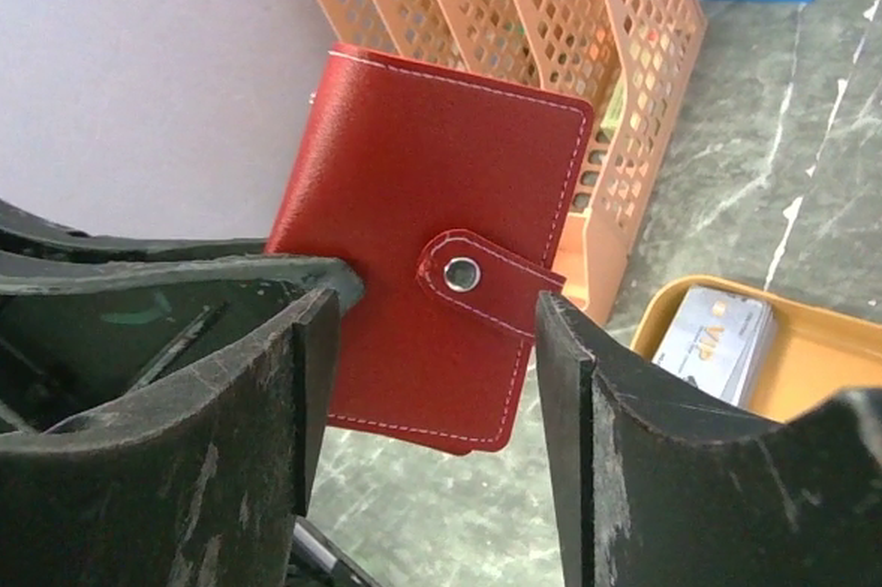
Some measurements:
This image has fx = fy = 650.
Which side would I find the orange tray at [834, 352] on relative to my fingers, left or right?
Right for the orange tray at [834, 352].
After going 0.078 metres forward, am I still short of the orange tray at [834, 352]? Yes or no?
yes
